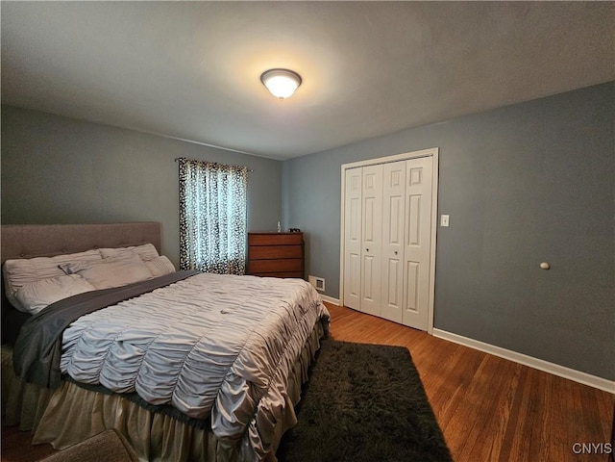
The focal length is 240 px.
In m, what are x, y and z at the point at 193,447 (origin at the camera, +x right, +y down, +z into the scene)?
(-0.57, 1.07, 1.20)

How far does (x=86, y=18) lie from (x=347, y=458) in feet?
8.78

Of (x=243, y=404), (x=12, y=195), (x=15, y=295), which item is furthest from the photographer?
(x=12, y=195)

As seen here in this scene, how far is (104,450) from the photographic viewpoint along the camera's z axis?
0.80 metres

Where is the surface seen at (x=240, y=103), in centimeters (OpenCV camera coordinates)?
(-60, -115, 219)

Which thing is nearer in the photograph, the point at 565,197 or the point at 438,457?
the point at 438,457

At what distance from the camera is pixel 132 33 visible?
1.35m

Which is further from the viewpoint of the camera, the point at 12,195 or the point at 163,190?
the point at 163,190

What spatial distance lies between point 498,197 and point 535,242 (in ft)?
1.58

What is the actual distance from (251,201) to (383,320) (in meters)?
2.67

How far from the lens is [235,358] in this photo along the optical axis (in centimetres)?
116

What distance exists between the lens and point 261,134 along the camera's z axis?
3.00m

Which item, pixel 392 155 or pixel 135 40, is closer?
pixel 135 40

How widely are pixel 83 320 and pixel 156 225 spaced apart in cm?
169

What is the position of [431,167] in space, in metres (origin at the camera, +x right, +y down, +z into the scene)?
(1.38, -0.70, 2.68)

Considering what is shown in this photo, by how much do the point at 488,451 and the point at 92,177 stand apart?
3.94 meters

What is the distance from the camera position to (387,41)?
1.41 m

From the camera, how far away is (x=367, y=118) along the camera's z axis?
2527 millimetres

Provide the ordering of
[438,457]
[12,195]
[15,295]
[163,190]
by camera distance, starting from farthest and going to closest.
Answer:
[163,190] → [12,195] → [15,295] → [438,457]

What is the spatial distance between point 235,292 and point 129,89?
6.00 ft

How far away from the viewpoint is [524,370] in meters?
2.07

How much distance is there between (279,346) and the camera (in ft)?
4.69

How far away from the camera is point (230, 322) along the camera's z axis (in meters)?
1.40
